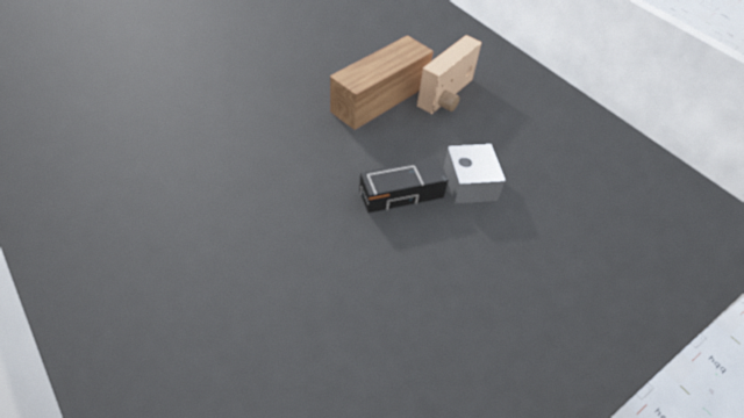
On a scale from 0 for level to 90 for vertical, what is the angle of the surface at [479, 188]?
~90°.
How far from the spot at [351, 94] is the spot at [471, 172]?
~0.20 metres.
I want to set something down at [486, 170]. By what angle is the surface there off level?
~0°.
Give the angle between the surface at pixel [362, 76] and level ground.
~0°.
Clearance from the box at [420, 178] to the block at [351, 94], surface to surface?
~0.12 metres.
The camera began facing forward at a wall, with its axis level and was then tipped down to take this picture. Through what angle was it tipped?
~50°.
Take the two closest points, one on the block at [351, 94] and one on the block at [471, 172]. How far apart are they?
~0.14 metres.
